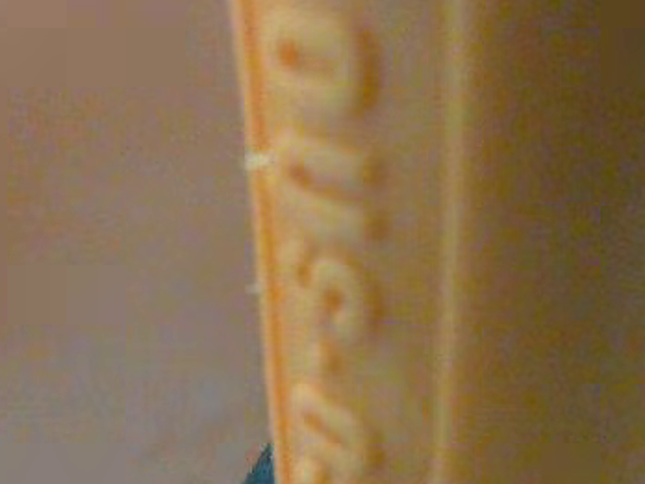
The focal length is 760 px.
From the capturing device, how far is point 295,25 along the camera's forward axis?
2.02 inches

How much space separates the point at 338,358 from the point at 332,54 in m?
0.02

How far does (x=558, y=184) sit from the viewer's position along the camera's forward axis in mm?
47

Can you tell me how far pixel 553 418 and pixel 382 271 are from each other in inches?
0.63

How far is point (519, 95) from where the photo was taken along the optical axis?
0.148ft

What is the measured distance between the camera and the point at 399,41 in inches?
1.85

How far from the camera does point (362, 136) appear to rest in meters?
0.05

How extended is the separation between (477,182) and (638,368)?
17mm

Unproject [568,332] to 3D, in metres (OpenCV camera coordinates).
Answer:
(0.017, 0.006, 0.050)

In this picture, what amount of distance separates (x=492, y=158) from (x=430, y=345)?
15 mm

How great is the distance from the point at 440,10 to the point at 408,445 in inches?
1.27

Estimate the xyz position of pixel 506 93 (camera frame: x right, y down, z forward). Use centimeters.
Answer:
(1.1, -0.9, 4.5)

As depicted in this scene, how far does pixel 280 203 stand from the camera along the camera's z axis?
2.31 inches

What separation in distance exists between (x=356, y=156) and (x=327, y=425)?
0.02 metres

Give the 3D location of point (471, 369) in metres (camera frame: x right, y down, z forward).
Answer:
(0.011, 0.009, 0.053)

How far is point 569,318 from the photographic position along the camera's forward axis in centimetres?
5.0

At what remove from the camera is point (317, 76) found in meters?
0.05

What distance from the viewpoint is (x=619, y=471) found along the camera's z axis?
53 millimetres
